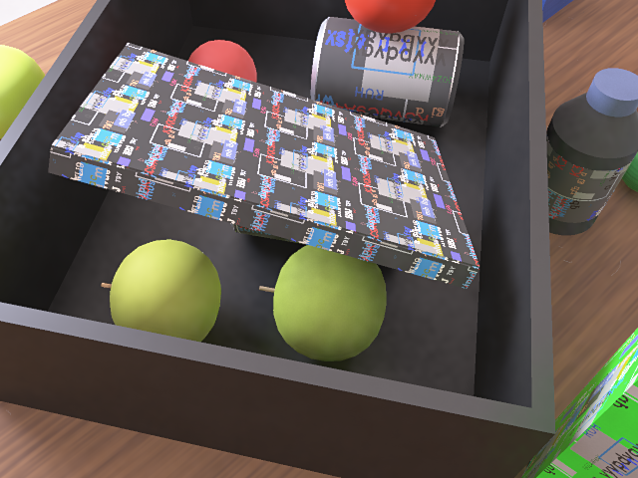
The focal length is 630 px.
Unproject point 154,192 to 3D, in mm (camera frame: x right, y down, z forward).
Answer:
(-76, -21, 288)

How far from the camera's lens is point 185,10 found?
58.4cm

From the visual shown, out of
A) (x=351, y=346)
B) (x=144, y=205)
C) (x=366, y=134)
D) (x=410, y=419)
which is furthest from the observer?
(x=144, y=205)

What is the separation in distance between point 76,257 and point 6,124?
13.0cm

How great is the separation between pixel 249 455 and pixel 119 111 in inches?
8.12

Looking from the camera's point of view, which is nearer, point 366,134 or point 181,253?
point 181,253

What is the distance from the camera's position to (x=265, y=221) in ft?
0.977

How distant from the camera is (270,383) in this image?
27.7cm

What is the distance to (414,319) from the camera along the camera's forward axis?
0.423 metres

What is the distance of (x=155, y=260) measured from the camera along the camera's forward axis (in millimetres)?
360

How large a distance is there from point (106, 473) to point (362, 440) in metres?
0.156

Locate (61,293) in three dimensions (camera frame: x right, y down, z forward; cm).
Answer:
(-17.7, 3.7, 42.6)

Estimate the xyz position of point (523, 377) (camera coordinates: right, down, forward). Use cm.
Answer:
(9.0, 6.1, 28.6)

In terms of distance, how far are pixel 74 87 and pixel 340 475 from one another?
0.292m

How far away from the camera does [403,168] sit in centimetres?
37.6

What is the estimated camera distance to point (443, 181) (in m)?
0.380

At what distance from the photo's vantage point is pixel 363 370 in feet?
1.311

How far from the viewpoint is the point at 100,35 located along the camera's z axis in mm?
427

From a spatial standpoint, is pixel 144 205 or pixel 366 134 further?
pixel 144 205

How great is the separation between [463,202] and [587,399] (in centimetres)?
20.8

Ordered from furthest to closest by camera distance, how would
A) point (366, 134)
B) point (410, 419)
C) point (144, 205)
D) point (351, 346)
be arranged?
1. point (144, 205)
2. point (366, 134)
3. point (351, 346)
4. point (410, 419)

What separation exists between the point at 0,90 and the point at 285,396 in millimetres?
344
